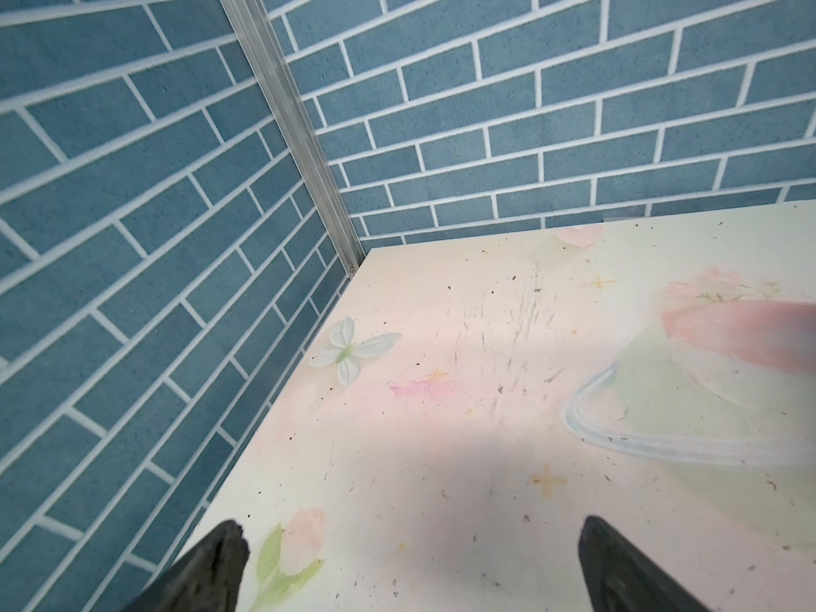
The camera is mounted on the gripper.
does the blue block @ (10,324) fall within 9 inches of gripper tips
no
